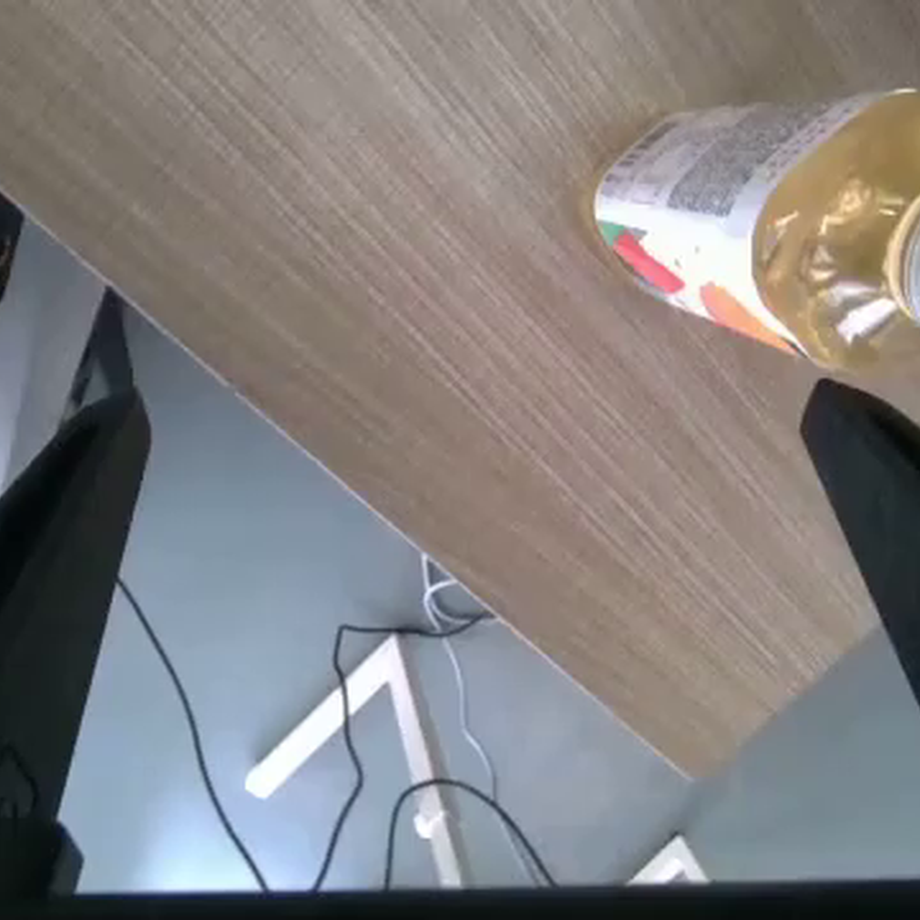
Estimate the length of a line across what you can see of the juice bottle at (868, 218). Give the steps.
Physical size: about 6.6 cm
Opposite edges: (862, 94), (877, 362)
Size in the image = sqrt((877 - 862)^2 + (362 - 94)^2) = 268 px
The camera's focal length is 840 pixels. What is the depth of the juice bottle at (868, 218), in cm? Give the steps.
Depth = focal length * physical size / size in the image = 840 * 6.6 / 268 = 20.7 cm
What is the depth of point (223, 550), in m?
1.203
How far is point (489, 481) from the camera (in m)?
0.364
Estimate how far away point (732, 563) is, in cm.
40.2
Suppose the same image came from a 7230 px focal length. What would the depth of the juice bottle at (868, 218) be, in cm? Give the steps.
Depth = focal length * physical size / size in the image = 7230 * 6.6 / 268 = 178.1 cm
